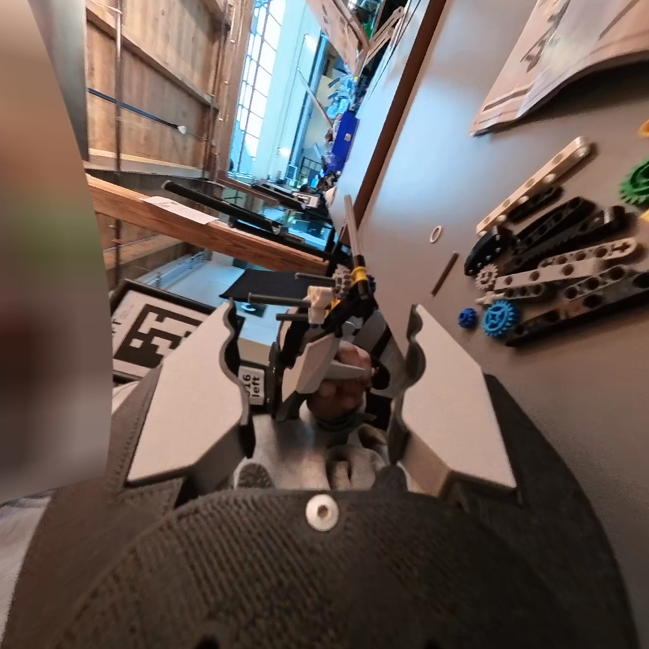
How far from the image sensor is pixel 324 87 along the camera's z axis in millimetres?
4987

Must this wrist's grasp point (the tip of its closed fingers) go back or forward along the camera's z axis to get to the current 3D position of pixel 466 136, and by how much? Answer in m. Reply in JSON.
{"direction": "forward", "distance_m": 0.125}

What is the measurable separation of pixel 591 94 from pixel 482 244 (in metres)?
0.090

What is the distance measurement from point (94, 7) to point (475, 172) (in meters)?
4.123

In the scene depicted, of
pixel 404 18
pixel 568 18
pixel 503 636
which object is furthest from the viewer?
pixel 404 18

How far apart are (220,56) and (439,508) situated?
6.741m

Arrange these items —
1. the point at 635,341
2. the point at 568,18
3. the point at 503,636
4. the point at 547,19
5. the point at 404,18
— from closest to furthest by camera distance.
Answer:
1. the point at 503,636
2. the point at 635,341
3. the point at 568,18
4. the point at 547,19
5. the point at 404,18

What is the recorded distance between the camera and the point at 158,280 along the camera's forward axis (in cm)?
445.0

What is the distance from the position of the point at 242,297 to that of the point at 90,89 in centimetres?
345.1

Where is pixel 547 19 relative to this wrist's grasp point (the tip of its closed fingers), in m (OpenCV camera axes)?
(0.163, -0.209, 0.047)

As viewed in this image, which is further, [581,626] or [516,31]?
[516,31]

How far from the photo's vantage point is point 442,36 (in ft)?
1.576

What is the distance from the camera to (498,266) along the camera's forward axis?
0.177 metres

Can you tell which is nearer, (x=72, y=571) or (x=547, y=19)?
(x=72, y=571)

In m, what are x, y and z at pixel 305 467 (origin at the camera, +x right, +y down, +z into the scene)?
(-0.016, 0.120, 0.229)

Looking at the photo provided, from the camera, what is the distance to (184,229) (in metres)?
1.830

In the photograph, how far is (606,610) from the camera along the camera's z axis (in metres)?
0.042

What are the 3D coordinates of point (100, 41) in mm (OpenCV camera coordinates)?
(-2272, -2873, 2767)

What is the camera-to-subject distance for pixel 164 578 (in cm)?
4.2

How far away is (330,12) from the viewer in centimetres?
93.1

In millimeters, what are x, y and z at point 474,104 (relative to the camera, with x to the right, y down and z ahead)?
(155, -227, 281)

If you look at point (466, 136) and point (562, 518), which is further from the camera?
point (466, 136)

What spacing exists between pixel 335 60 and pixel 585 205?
6.527m

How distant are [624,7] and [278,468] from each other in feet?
1.074

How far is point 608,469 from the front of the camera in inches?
3.76

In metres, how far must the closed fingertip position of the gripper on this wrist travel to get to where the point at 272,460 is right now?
0.164

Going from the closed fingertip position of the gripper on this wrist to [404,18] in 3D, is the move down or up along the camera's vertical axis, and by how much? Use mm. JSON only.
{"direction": "up", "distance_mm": 984}
